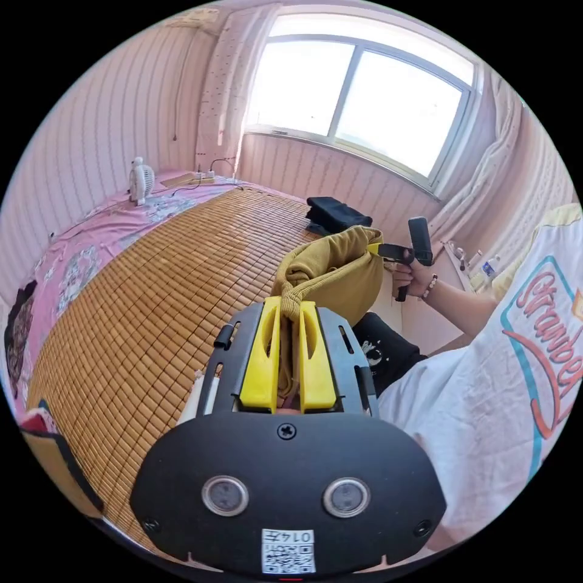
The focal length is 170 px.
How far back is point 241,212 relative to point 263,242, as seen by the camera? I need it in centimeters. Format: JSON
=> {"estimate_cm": 12.2}
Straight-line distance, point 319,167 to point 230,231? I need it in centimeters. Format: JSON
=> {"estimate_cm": 109.7}
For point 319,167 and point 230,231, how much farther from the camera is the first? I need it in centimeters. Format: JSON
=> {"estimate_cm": 55.2}
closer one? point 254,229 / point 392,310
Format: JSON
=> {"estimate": "point 254,229"}
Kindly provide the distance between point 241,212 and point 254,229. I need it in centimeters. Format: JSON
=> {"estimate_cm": 17.4}
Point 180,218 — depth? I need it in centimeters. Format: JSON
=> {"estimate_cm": 64.7}
